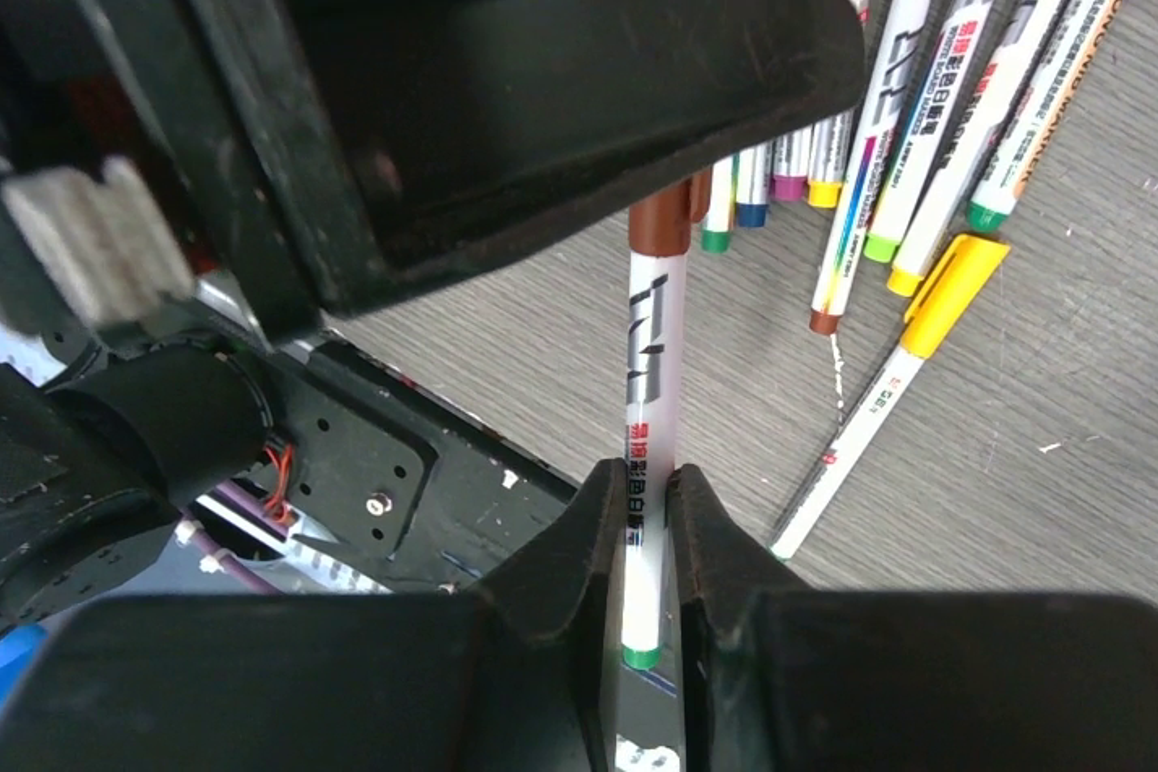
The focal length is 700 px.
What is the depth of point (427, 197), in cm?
6.8
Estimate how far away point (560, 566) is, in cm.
8.7
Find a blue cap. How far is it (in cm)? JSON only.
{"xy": [751, 213], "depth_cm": 22.1}
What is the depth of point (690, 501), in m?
0.114
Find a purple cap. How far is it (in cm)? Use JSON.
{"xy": [790, 187], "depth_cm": 21.5}
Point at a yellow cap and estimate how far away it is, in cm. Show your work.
Pixel: (970, 260)
Opposite edges: (904, 348), (985, 240)
Size in the image = √((985 - 904)² + (348 - 240)²) = 135 px
Physical size ≈ 4.0 cm
Distance = focal length × physical size / size in the image = 700 × 4.0 / 135 = 20.7 cm
